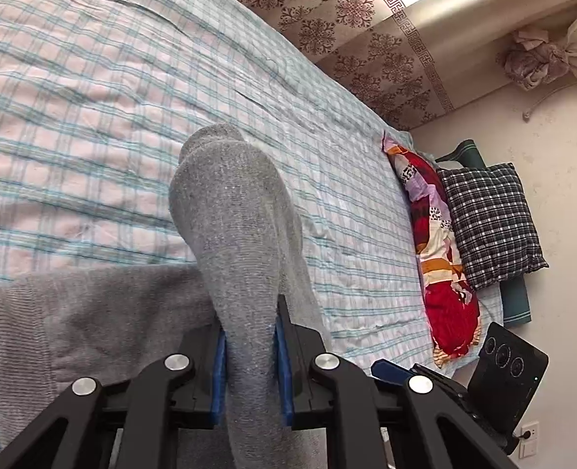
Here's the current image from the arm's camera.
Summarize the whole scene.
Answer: A black two-fingered gripper is pinching a piece of soft clothing on a bed with a checked cover. Cushions and a colorful patchwork textile lie at the far side, near a pale wall. A patterned curtain hangs nearby.
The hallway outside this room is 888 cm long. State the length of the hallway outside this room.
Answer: The hallway is 888 cm long.
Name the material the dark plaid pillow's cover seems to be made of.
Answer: Woven fabric
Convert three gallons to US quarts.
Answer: 12 quarts
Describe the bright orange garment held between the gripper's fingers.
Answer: The garment is grey, not orange.
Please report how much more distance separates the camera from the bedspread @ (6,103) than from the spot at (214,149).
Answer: That's about 0.021 meters.
